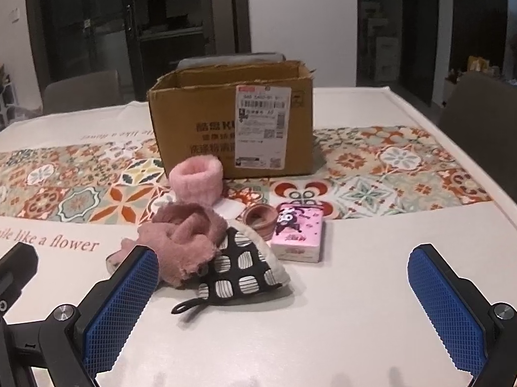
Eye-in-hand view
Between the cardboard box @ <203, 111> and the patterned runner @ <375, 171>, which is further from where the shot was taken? patterned runner
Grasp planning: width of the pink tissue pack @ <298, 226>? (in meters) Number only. 0.05
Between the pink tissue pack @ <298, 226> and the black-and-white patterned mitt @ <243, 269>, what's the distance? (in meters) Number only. 0.08
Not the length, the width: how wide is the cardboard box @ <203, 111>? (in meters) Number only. 0.23
